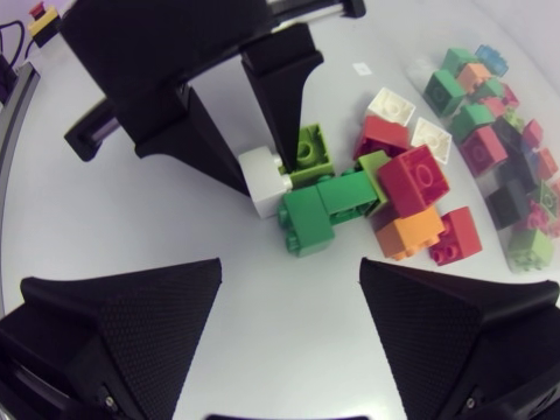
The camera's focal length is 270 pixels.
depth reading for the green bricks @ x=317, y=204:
6 inches
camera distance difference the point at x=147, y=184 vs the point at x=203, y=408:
2 inches
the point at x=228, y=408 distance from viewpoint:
5 inches
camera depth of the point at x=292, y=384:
5 inches
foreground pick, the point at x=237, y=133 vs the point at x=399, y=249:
the point at x=399, y=249
